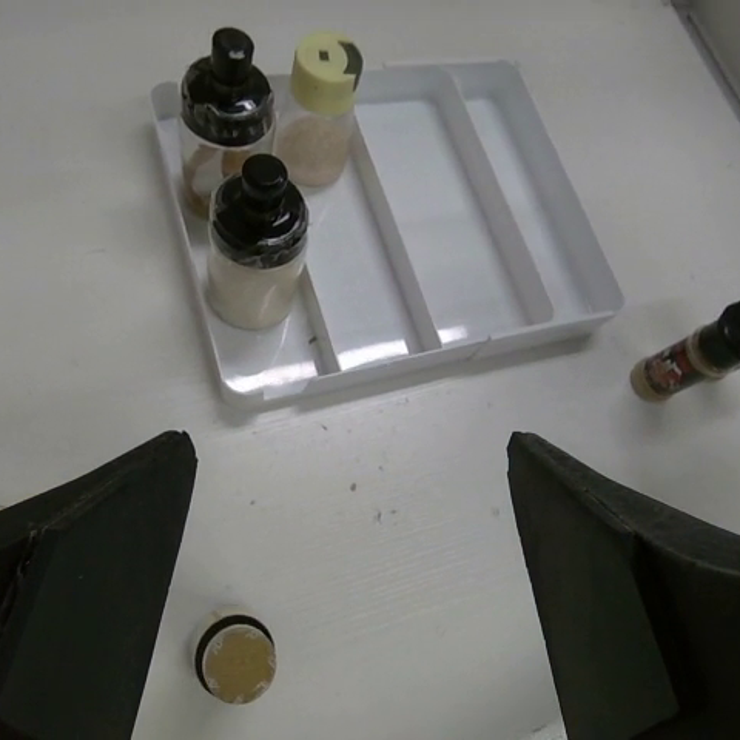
Q: Relative to the TCP, is the white tray seen at (492, 202) off to the right? Answer yes or no.
A: Yes
Q: Does reaching the small yellowish bottle seen at (238, 662) mean moving the hand left or right?
A: left
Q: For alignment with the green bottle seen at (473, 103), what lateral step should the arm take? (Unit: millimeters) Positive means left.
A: Not in frame
